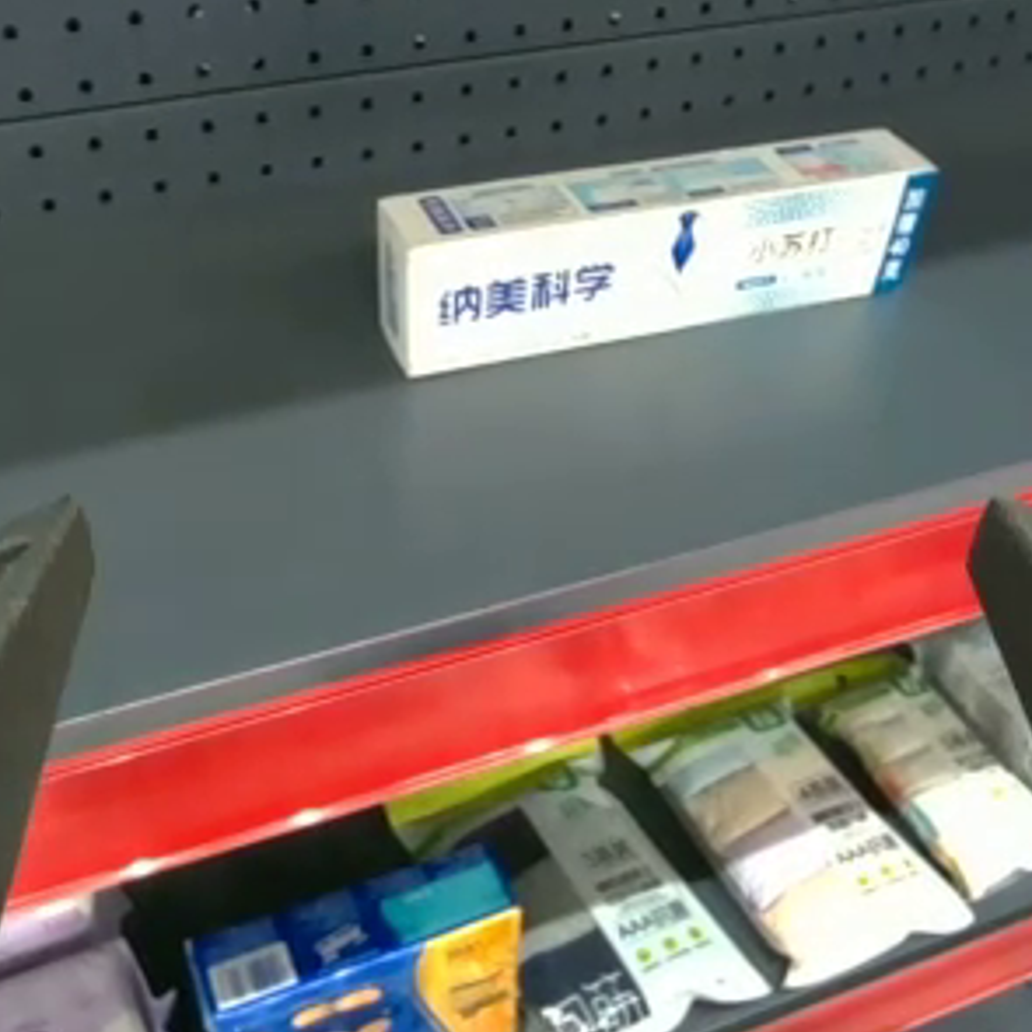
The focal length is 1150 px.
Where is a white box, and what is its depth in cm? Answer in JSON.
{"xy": [659, 257], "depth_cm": 43.7}
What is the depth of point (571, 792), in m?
0.763
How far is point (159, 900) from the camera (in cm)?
74.2
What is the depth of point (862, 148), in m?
0.466
